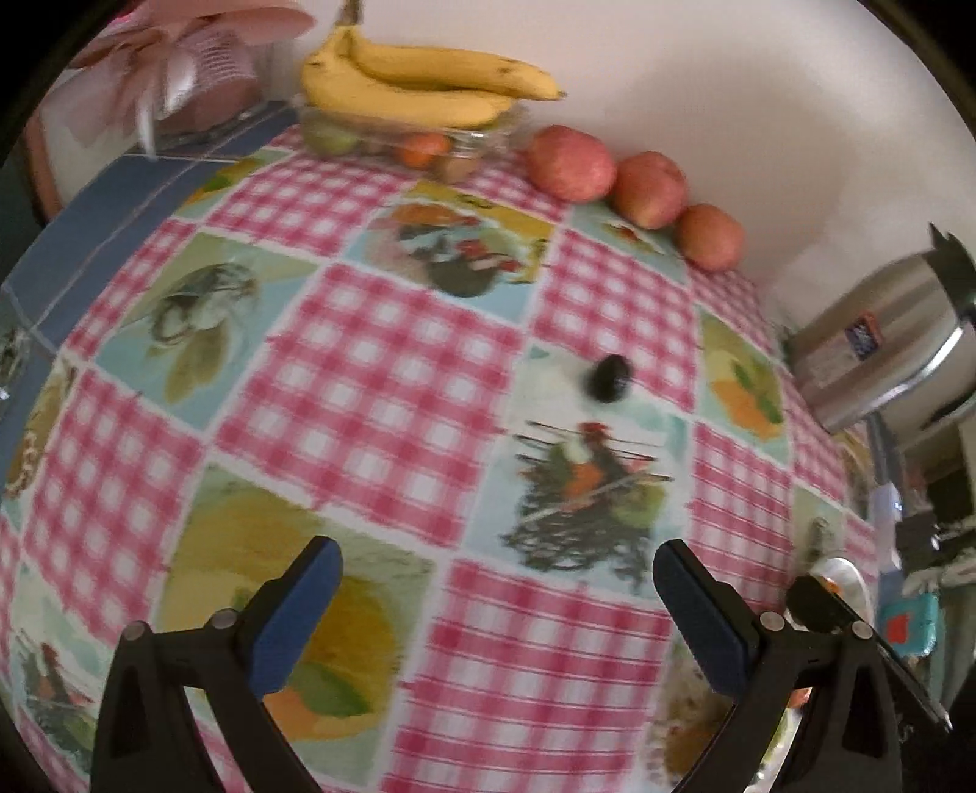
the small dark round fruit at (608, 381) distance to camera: 189 mm
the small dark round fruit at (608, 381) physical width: 22 mm
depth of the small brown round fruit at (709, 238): 273 mm
